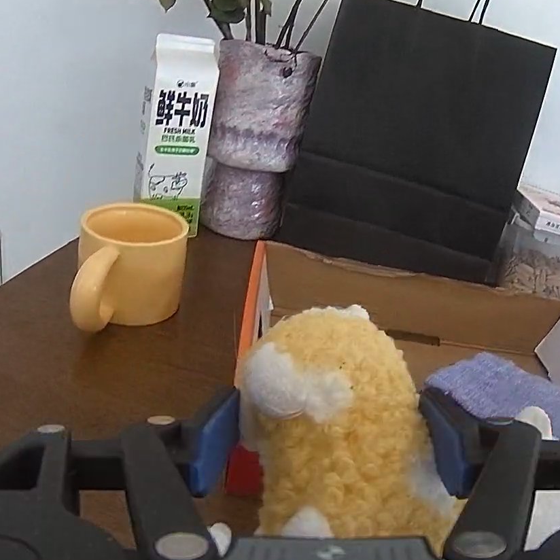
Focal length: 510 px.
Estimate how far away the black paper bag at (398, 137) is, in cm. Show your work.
Actual size: about 25.4 cm
Endpoints: (307, 115), (522, 168)
Apparent size = sqrt((522 - 307)^2 + (168 - 115)^2) = 221 px
Distance = focal length * actual size / apparent size = 510 * 25.4 / 221 = 58.6 cm
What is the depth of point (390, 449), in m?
0.120
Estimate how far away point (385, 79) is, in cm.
54.0
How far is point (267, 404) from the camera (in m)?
0.125
